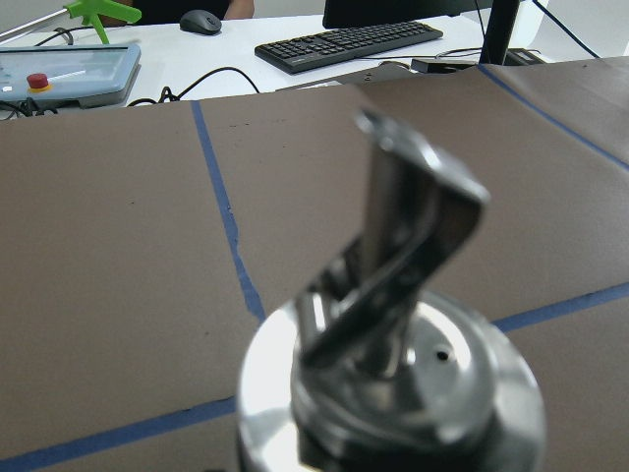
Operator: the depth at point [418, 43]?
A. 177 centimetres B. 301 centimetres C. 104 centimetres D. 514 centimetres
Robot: C
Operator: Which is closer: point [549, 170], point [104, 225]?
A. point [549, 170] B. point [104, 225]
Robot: B
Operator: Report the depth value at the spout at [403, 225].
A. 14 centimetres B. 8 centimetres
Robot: A
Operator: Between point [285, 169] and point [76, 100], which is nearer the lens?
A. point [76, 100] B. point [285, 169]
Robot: B
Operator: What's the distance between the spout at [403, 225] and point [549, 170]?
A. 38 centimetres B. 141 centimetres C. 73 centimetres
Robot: A
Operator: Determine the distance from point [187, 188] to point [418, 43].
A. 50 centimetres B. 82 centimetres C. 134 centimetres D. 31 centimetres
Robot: B
